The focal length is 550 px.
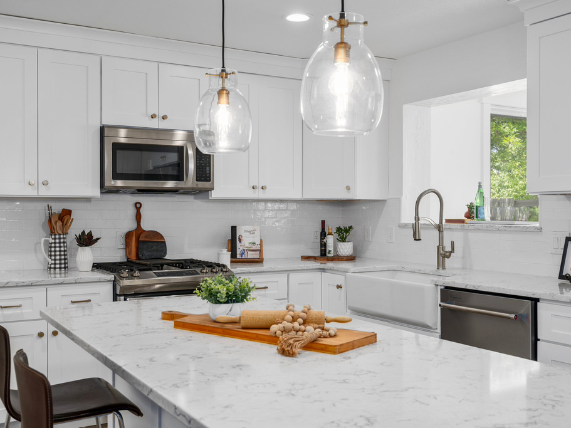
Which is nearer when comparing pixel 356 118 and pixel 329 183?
pixel 356 118

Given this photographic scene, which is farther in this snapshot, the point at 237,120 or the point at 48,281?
the point at 48,281

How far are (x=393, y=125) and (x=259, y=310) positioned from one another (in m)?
2.91

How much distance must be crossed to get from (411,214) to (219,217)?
5.14ft

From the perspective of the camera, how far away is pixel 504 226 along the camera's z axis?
3594mm

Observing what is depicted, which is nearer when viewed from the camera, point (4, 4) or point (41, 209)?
point (4, 4)

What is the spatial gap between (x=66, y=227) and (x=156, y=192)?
0.73 m

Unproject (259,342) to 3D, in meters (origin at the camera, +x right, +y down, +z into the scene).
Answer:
(-0.08, 0.41, 1.77)

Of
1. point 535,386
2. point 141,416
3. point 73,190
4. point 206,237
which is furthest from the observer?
point 206,237

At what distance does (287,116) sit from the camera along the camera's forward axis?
4402 millimetres

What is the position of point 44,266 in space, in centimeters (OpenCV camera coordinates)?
(-167, 36, 381)

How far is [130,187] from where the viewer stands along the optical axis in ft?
12.2

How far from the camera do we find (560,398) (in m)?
1.24

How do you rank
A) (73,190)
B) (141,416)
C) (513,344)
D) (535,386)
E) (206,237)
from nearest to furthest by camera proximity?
(535,386)
(141,416)
(513,344)
(73,190)
(206,237)

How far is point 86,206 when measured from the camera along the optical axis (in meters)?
3.94

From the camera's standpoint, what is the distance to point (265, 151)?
431cm

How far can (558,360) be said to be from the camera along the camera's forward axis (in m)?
2.68

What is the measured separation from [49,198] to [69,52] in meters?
1.00

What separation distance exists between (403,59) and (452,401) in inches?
144

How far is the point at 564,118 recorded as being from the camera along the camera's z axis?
2.94 m

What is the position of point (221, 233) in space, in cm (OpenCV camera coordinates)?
(-52, 16, 450)

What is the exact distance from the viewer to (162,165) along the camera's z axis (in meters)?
3.87

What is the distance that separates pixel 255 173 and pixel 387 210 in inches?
46.1
